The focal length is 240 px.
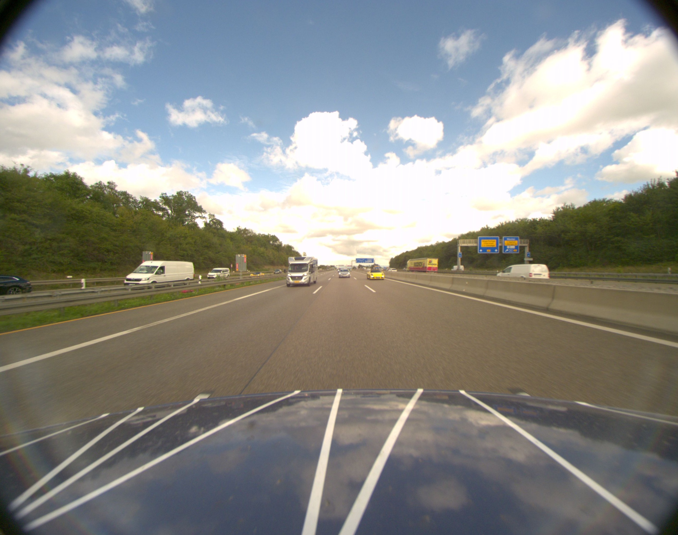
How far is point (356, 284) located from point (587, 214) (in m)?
56.5

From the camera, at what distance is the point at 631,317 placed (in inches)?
218

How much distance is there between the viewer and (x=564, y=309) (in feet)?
23.3

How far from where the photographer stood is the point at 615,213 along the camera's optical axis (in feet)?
141

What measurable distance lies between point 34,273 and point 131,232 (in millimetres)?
14593

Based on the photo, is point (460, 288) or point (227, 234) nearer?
point (460, 288)

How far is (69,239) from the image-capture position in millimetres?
23867

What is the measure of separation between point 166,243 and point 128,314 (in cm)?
3604

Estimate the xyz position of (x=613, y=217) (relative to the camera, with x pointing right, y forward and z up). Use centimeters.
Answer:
(5407, 4717, 1033)

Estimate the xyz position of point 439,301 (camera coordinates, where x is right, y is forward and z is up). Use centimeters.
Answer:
(462, 1106, -146)

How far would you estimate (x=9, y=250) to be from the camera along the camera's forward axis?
19.1m

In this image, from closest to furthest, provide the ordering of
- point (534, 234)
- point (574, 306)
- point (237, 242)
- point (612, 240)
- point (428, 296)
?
point (574, 306) < point (428, 296) < point (612, 240) < point (534, 234) < point (237, 242)

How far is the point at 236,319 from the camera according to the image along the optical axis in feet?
26.3

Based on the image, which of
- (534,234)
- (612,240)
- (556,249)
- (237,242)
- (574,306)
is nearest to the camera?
(574,306)

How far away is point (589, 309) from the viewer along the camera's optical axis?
254 inches

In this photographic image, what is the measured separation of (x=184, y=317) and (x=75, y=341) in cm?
294

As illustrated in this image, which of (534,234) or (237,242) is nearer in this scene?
(534,234)

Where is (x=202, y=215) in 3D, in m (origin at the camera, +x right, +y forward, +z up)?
(-41.36, 71.44, 16.36)

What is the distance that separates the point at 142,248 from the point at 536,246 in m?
85.1

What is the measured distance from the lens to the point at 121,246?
98.3 ft

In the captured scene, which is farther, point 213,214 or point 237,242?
point 237,242

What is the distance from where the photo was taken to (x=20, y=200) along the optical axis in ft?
68.6

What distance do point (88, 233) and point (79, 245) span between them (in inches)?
82.7
